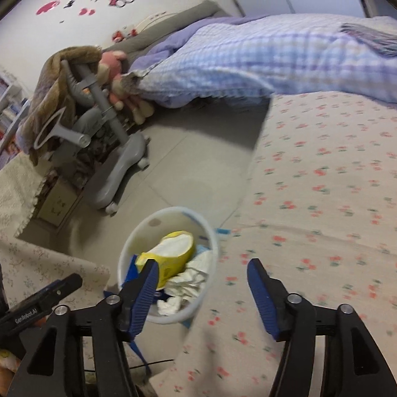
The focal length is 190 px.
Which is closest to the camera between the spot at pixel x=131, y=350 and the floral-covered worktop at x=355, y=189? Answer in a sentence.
In the comparison between the spot at pixel x=131, y=350 and the floral-covered worktop at x=355, y=189, the closer to the camera is the floral-covered worktop at x=355, y=189.
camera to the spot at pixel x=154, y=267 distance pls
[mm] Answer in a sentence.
Measured from the camera, the spot at pixel x=154, y=267 is 106 millimetres away.
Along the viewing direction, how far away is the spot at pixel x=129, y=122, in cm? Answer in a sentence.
The distance from the camera to the spot at pixel x=129, y=122 is 149.8 centimetres.
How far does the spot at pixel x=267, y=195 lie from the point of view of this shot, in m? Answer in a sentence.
The spot at pixel x=267, y=195 lies at roughly 0.234 metres from the camera.
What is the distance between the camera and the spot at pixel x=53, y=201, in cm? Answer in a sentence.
The spot at pixel x=53, y=201 is at a depth of 128.0 centimetres.
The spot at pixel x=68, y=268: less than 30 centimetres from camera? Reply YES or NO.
NO
